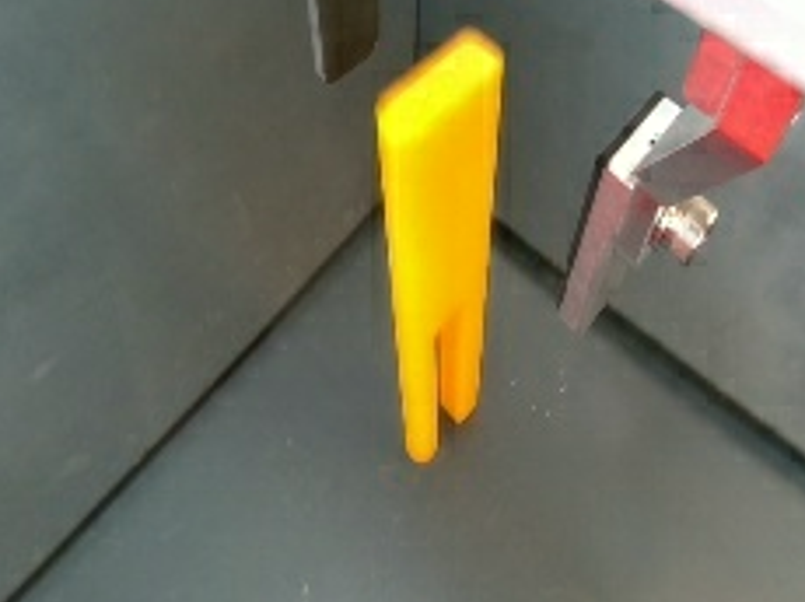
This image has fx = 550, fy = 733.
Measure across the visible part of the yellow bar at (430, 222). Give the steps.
Real size ≈ 14.9 cm
Edges: (414, 460), (443, 48)
Apparent size = sqrt((443 - 414)^2 + (460 - 48)^2) = 413 px
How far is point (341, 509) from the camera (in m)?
0.248
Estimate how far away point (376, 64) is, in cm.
32.2
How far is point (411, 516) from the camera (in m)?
0.245
